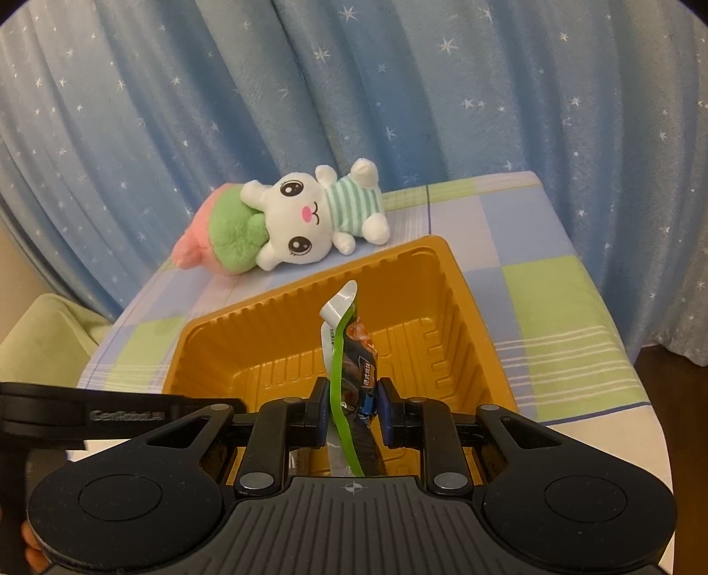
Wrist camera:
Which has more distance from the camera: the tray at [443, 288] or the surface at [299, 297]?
surface at [299, 297]

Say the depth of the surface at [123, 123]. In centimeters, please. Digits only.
55.3

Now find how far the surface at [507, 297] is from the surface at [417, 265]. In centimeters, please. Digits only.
9.5

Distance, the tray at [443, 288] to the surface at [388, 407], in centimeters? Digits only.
15.8

